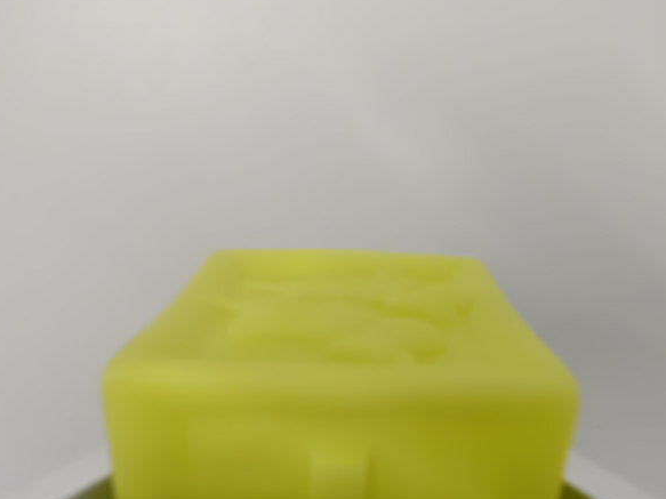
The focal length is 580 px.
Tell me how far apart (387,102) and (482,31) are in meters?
0.06

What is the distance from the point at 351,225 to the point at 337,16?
0.10 meters

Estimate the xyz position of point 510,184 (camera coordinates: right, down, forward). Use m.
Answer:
(0.091, -0.033, 0.296)

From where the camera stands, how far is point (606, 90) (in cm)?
28.2

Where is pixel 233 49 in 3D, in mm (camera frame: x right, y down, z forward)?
(-48, -96, 282)

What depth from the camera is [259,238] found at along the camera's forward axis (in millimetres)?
306

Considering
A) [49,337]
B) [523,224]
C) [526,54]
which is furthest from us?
[49,337]

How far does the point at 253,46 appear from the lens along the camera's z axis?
0.28m

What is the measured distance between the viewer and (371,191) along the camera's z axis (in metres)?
0.30

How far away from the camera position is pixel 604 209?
29.8 centimetres

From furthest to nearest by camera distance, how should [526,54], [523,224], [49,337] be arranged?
[49,337], [523,224], [526,54]

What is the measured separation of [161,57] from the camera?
0.28 metres

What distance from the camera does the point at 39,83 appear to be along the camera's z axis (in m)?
0.29

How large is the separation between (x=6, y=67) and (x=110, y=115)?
5.3 centimetres

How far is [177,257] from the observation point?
31.0 centimetres

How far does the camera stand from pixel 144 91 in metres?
0.29

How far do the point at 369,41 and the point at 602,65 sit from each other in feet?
0.37

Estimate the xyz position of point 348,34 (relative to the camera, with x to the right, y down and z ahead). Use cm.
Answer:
(0.8, -10.2, 27.9)

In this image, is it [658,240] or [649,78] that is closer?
[649,78]

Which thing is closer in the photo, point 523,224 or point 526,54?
point 526,54

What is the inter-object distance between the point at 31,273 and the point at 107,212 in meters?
0.06

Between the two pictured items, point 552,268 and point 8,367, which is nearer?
point 552,268
